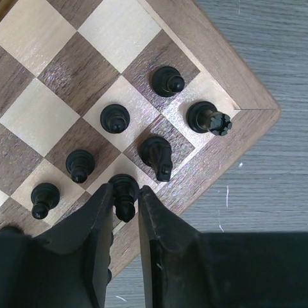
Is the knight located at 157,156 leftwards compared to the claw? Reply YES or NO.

NO

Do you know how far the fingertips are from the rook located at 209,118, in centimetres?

About 5.8 centimetres

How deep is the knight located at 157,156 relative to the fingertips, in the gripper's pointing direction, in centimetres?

About 0.7 centimetres

